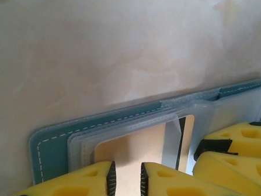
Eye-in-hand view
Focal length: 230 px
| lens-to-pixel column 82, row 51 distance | 3 in |
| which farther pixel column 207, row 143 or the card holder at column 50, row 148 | Pixel column 207, row 143 |
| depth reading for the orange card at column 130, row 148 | 4 in |
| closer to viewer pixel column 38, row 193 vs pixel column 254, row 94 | Pixel column 38, row 193 |
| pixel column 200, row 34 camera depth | 4 in |
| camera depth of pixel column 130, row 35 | 3 in |
